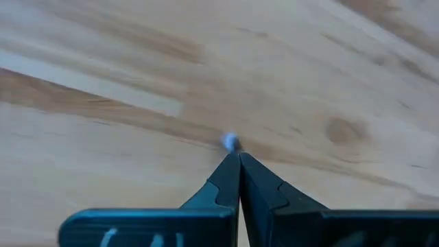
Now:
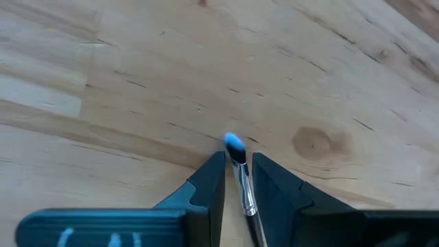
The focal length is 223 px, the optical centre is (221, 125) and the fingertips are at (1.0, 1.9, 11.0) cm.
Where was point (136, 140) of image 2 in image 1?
[216, 134]
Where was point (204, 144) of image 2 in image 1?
[261, 134]
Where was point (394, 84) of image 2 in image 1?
[393, 79]
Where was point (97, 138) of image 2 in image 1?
[188, 133]
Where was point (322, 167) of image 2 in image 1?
[350, 152]
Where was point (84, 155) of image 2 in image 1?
[176, 147]
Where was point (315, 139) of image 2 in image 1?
[342, 128]
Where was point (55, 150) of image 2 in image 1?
[157, 143]
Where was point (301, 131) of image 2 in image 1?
[331, 121]
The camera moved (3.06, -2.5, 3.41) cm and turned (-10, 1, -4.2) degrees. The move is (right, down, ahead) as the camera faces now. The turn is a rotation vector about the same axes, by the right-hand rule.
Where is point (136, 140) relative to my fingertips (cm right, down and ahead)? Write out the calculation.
Match in image 1: (216, 134)
Lens distortion: small
Corrected for the turn = (216, 134) rotated by (10, -1, 4.2) degrees = (213, 94)
Parallax in x = 213 - 136 = 77 px
Pixels from centre = 213 - 221 = -8 px
Depth = (focal length * move right - pixels from centre * move ahead) / parallax = (223 * 3.06 - (-8) * 3.41) / 77 = (682.38 - (-27.28)) / 77 = 709.66 / 77 = 9.2 cm
Right of the camera = (x - centre x) * depth / focal length = (136 - 221) * 9.2 / 223 = -3.5 cm
Down from the camera = (y - centre y) * depth / focal length = (140 - 125) * 9.2 / 223 = 0.6 cm
Offset = (right, down, depth) - fingertips = (-3.5, 0.6, 9.2) - (1.0, 1.9, 11.0) = (-4.5, -1.3, -1.8) cm
Between the fingers? no
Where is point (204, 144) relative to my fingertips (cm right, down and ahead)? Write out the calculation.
Match in image 1: (261, 134)
Lens distortion: small
Corrected for the turn = (261, 134) rotated by (10, -1, 4.2) degrees = (258, 98)
Parallax in x = 258 - 204 = 54 px
Pixels from centre = 258 - 221 = 37 px
Depth = (focal length * move right - pixels from centre * move ahead) / parallax = (223 * 3.06 - 37 * 3.41) / 54 = (682.38 - 126.17) / 54 = 556.21 / 54 = 10.3 cm
Right of the camera = (x - centre x) * depth / focal length = (204 - 221) * 10.3 / 223 = -0.8 cm
Down from the camera = (y - centre y) * depth / focal length = (144 - 125) * 10.3 / 223 = 0.9 cm
Offset = (right, down, depth) - fingertips = (-0.8, 0.9, 10.3) - (1.0, 1.9, 11.0) = (-1.8, -1.0, -0.7) cm
Between the fingers? maybe
